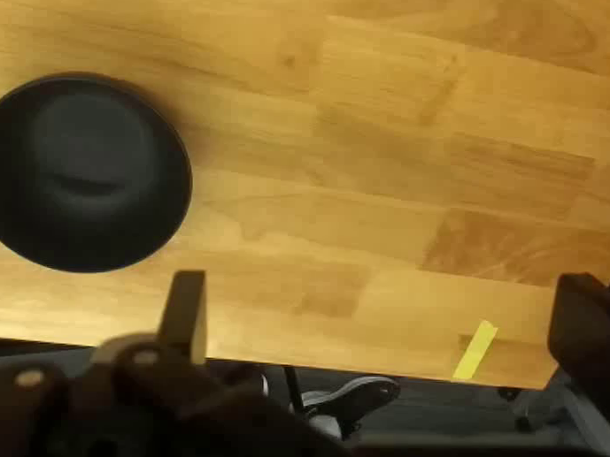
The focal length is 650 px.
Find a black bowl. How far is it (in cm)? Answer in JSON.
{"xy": [77, 160], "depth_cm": 55.7}
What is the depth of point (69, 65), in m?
0.520
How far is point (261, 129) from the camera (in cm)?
56.8
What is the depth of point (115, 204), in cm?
57.2
